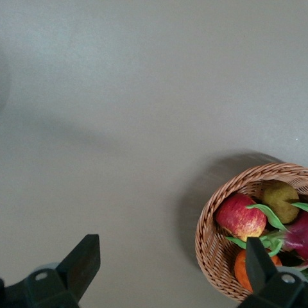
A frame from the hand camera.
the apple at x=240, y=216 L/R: right
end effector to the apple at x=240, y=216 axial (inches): 7
